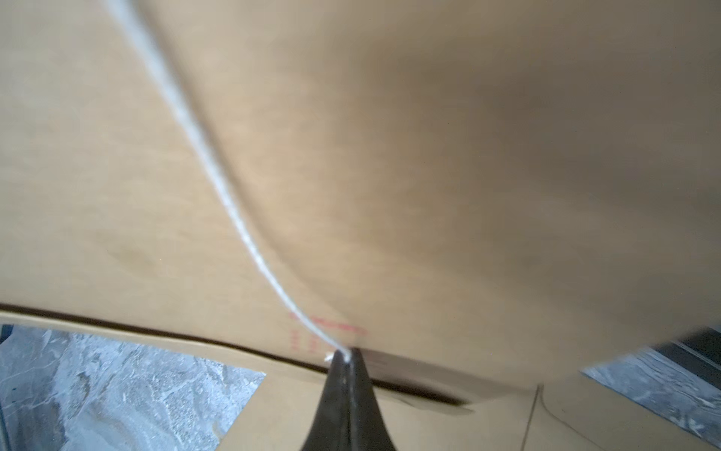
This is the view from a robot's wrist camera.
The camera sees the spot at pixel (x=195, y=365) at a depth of 32.0 centimeters.
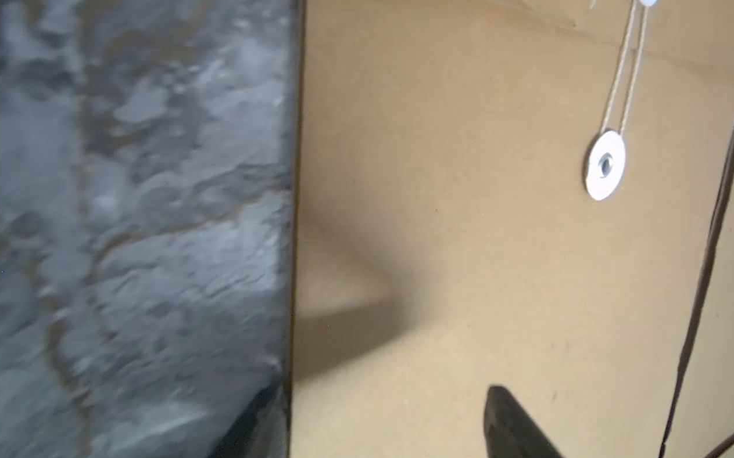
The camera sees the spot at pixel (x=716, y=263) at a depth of 22.8 centimeters.
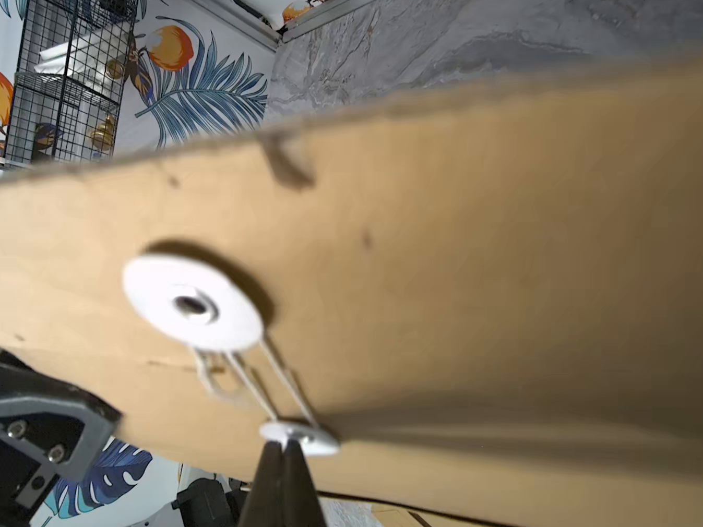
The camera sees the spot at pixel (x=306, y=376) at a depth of 7.6 centimeters.
